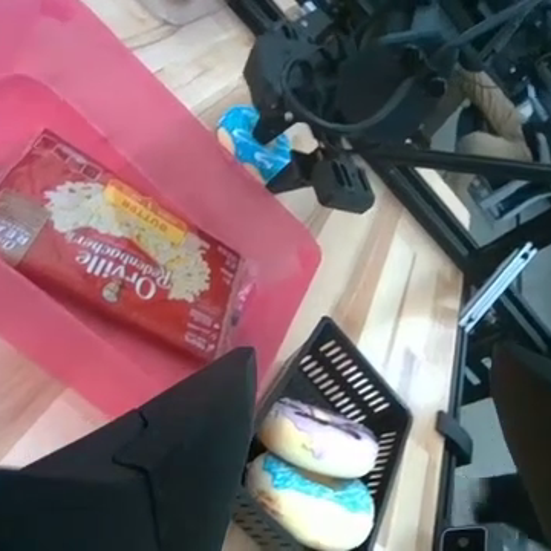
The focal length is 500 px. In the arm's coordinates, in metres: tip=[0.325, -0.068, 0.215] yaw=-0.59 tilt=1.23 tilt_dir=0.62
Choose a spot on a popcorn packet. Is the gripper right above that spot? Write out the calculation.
Popcorn packet: at (110, 253)
Going straight down, the gripper lands at: (20, 550)
Error right in the image: about -0.020 m, after correcting for the viewing angle (in raw pixels, the point is right of the landing spot)
Error up in the image: about 0.163 m
Image right, in the arm's axes = (cos(yaw), sin(yaw)) = (cos(-0.59), sin(-0.59)) = (0.831, -0.556)
Image up, in the arm's axes = (-sin(yaw), cos(yaw)) = (0.556, 0.831)
Move = error right * image right + error up * image up = -0.020 * (0.831, -0.556) + 0.163 * (0.556, 0.831) = (0.074, 0.147) m
Goal = tip + move = (0.325, -0.068) + (0.074, 0.147) = (0.399, 0.079) m
Distance to move = sqrt(0.074^2 + 0.147^2) = 0.165 m
Lined up (within 0.02 m)? 0.165 >= 0.02, so no
